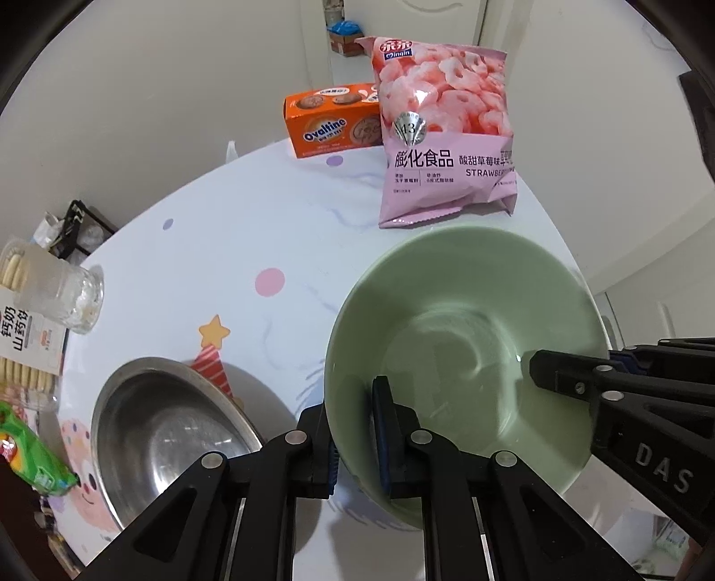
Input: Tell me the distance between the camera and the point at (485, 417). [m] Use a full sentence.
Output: Seen from the camera, the point at (485, 417) lies at a depth of 0.130 m.
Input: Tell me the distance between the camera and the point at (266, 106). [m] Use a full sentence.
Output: Seen from the camera, the point at (266, 106) lies at a depth of 0.641 m.
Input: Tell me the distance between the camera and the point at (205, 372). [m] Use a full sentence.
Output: Seen from the camera, the point at (205, 372) lies at a depth of 0.195 m.
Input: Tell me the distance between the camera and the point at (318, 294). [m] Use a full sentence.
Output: Seen from the camera, the point at (318, 294) lies at a depth of 0.207 m.
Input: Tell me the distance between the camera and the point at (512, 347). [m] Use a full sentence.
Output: Seen from the camera, the point at (512, 347) lies at a depth of 0.135 m.
